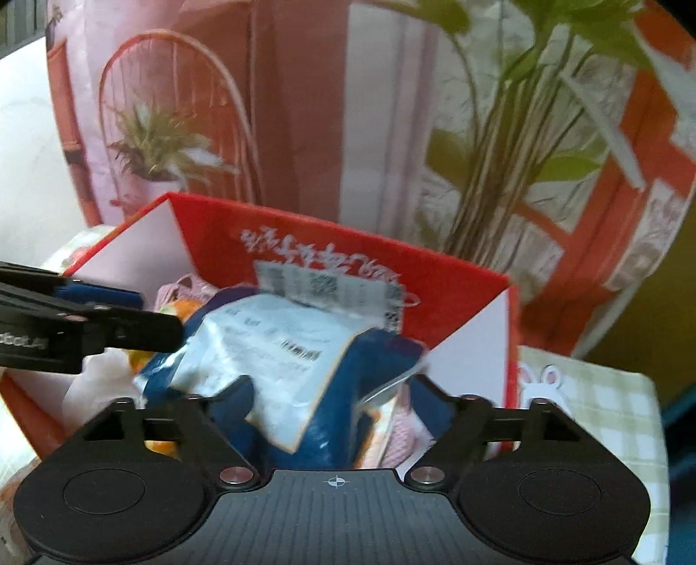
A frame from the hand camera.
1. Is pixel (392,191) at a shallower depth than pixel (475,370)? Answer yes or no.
No.
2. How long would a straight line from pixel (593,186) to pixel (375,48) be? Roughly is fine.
26 centimeters.
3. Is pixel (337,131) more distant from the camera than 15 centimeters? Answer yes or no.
Yes.
